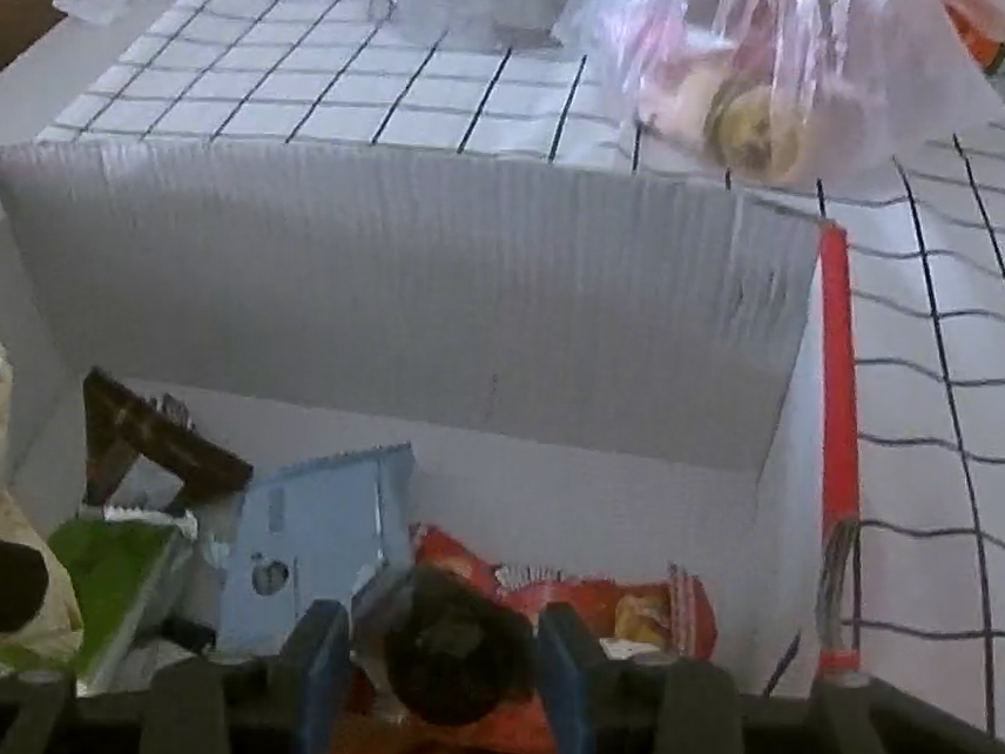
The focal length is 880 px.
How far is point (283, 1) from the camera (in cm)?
58.0
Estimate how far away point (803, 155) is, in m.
0.378
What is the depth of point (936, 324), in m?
0.326
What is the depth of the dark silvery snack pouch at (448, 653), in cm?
13.9
